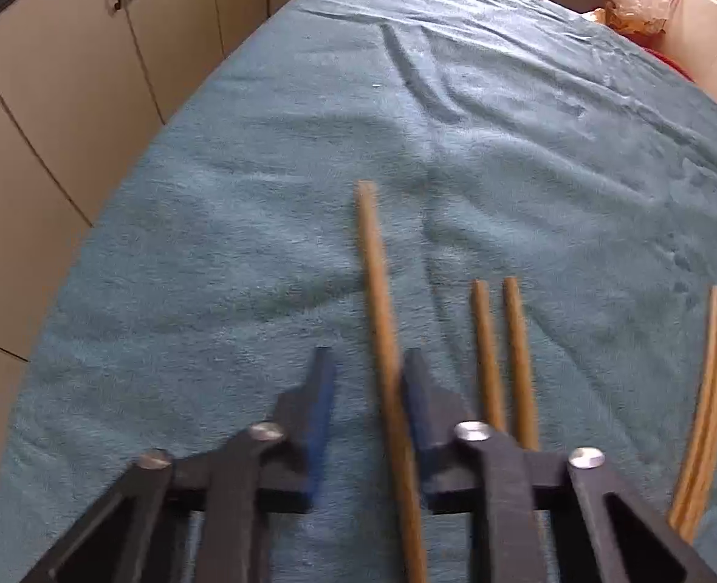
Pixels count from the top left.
depth of the point at [674, 216]
Say it as you would aloud.
=> eighteen centimetres
I'd like the distance from the camera to the point at [171, 126]. Say it as you would aloud.
=> seventeen centimetres
Which one's further back, the point at [651, 149] or the point at [352, 351]?
=> the point at [651, 149]
Distance of the point at [612, 338] relative to the point at [674, 216]? Say it as you would aloud.
=> thirteen centimetres
